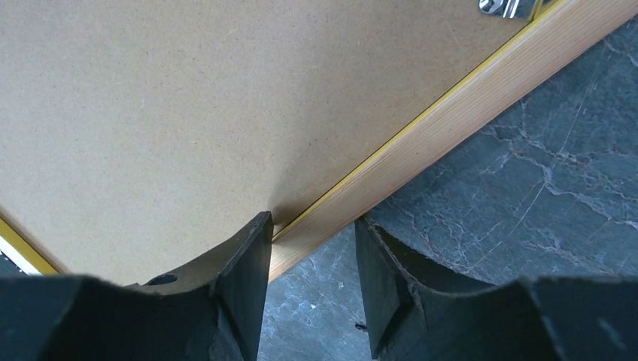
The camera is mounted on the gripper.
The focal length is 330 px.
From the lens, the point at 244,156 is about 5.8 inches away.
Of the point at 487,268 and the point at 605,81, the one sitting further away is the point at 487,268.
Weighing the point at 543,177 against the point at 198,196 for camera distance, the nearer is the point at 543,177.
The point at 201,93 lies at roughly 5.6 inches from the camera.
The depth of the point at 328,195 is 5.4 inches.
